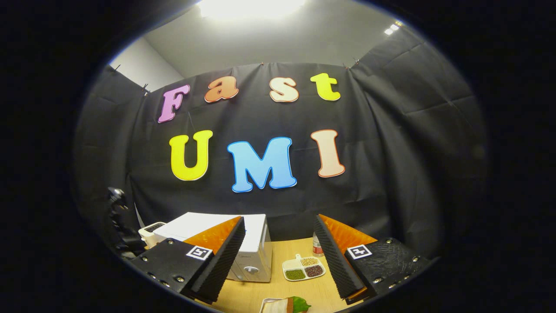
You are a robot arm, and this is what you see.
What distance is the surface at 167,212 from the camera at?
624mm

What distance is the surface at 195,125 from the camera at?
708mm

What distance is the surface at 210,174 from the camera at?
696mm

What distance is the surface at 219,254 from the camera at?
66mm

What distance is the surface at 288,88 from the camera at?
791mm

What distance is the surface at 276,157 from the camera at?
738mm

Guess how far the surface at 181,90 is from the lens.
712mm

Using depth, how far is the surface at 167,212 from the surface at 210,174?
474mm

